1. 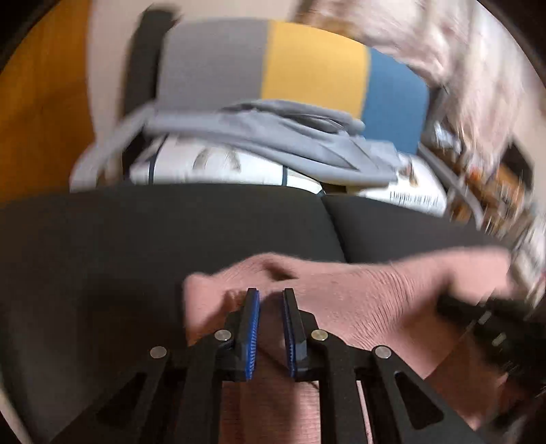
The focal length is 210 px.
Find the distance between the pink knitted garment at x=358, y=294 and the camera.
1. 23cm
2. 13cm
2
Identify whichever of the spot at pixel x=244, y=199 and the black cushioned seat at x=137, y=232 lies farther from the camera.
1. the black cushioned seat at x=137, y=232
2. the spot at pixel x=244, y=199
2
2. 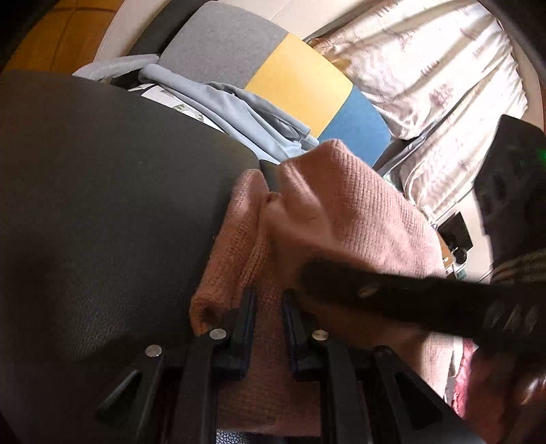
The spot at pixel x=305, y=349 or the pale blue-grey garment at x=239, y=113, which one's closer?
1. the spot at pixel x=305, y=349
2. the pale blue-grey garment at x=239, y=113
1
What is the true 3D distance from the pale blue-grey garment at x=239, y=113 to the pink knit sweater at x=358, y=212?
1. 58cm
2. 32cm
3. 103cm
1
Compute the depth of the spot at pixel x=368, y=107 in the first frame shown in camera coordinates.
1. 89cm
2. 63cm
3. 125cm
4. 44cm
2
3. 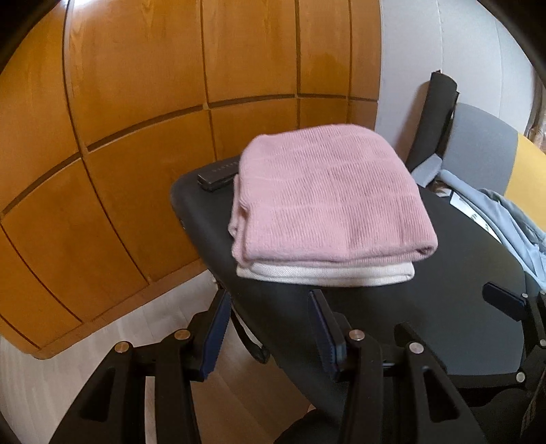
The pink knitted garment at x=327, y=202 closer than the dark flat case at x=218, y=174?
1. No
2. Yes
2
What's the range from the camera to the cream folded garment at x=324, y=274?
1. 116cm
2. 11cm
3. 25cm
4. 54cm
3
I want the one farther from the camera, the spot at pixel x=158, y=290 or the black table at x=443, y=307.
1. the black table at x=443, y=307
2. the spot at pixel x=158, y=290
2
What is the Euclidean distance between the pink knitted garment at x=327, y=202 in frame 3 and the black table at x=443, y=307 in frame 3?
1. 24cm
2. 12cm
1
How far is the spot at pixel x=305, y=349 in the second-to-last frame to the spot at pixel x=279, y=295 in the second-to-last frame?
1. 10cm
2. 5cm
2
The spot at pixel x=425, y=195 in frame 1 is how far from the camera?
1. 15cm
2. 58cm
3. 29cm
2
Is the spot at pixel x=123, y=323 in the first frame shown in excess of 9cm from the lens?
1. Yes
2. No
1
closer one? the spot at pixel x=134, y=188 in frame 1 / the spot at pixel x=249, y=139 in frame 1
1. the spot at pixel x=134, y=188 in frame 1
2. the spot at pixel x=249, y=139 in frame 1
1
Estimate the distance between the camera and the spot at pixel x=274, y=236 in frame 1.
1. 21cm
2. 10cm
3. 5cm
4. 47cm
1
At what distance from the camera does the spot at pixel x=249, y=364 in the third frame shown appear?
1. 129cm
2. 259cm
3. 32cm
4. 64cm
4
